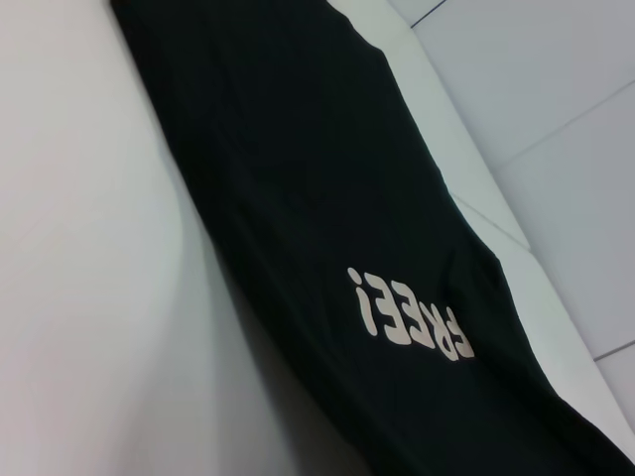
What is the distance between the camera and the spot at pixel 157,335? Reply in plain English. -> Looks like 23.5cm.
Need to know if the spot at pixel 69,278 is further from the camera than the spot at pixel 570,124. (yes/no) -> no
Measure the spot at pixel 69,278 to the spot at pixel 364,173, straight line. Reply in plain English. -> roughly 34.4cm
